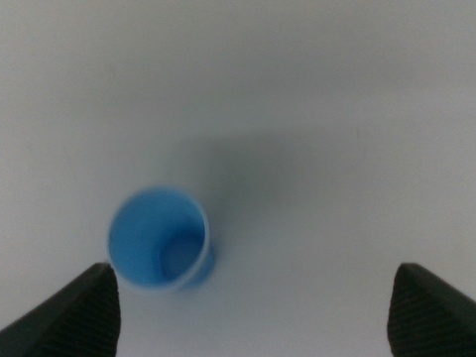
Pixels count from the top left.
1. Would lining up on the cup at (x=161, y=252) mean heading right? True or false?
False
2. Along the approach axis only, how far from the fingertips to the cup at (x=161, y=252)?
22.7 cm
